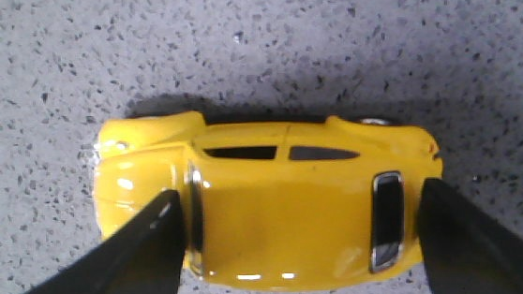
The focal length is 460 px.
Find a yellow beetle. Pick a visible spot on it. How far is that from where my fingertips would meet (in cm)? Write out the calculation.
Where the fingertips would meet: pixel (308, 220), depth ~ 11.7 cm
Yellow beetle: pixel (294, 205), depth ~ 11.1 cm
Forward = object depth - fingertip depth = 11.1 - 11.7 = -0.6 cm
Right of the fingertips ~ -0.4 cm
Down from the fingertips ~ -0.5 cm
Distance = sqrt(forward**2 + right**2 + down**2) = sqrt((-0.6)**2 + (-0.4)**2 + (-0.5)**2) = 0.9 cm
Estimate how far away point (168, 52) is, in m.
0.148
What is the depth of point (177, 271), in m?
0.106
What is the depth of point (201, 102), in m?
0.149
